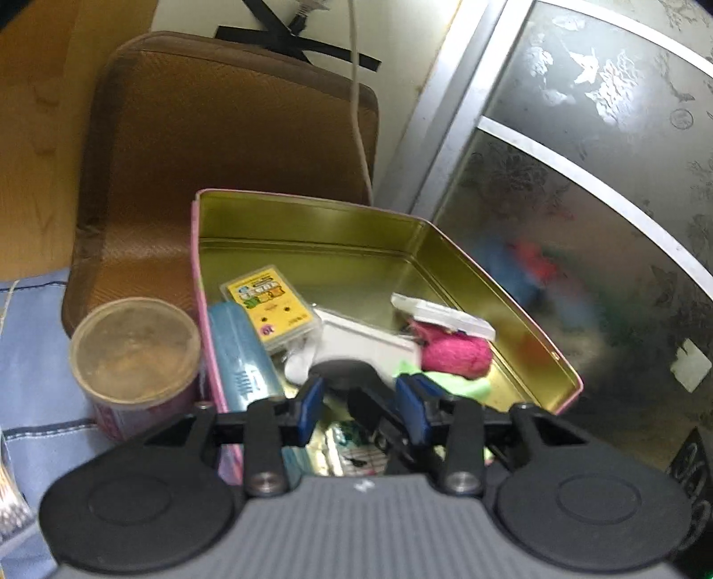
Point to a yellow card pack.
column 269, row 307
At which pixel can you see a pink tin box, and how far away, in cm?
column 503, row 320, 35.5 cm
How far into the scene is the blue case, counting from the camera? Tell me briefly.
Close to 17.9 cm.
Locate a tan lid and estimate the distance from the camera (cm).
column 133, row 351, 15.4 cm
